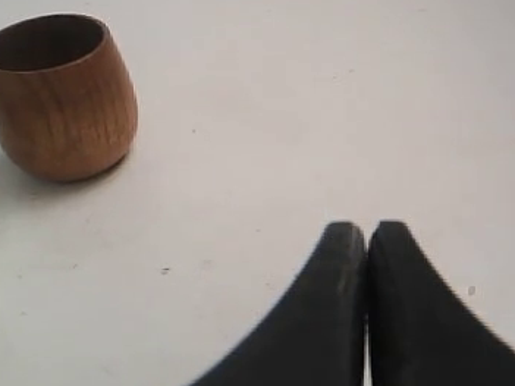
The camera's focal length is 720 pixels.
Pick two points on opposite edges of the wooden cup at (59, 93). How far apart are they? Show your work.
True size ≈ 9.8 cm
Endpoints: (40, 16), (80, 178)
Size in pixels = √((80 − 40)² + (178 − 16)²) = 167 px
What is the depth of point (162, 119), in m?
0.470
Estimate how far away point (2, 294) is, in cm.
35.2
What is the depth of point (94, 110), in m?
0.400
